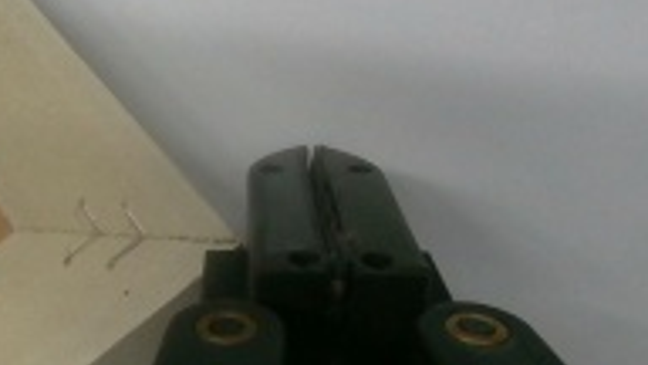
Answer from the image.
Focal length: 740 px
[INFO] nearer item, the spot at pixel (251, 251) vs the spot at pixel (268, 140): The spot at pixel (251, 251)
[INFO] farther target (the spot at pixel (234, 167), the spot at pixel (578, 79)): The spot at pixel (578, 79)
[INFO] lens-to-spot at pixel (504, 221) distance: 12cm
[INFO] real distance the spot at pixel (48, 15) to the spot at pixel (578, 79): 9cm
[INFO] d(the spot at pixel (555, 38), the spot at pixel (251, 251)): 7cm
